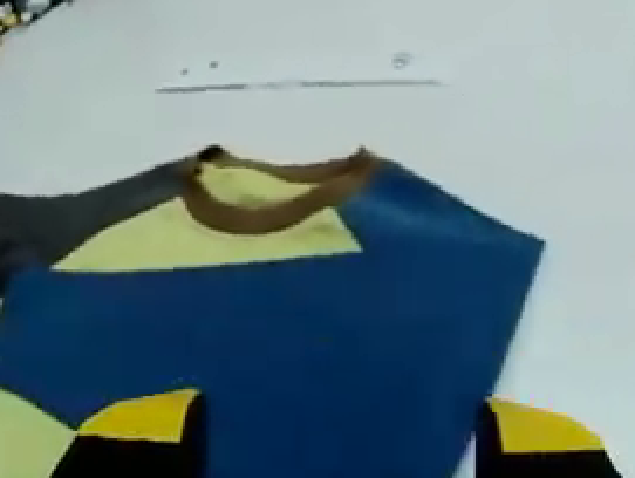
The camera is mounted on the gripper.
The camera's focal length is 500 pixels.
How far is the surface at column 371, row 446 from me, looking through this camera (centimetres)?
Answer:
17 cm
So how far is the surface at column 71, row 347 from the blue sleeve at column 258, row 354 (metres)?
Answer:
0.12 m
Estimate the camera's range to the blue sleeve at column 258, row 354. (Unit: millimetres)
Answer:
216 mm
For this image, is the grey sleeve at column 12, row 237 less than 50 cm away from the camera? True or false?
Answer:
true
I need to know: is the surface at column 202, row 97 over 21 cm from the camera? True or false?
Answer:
true
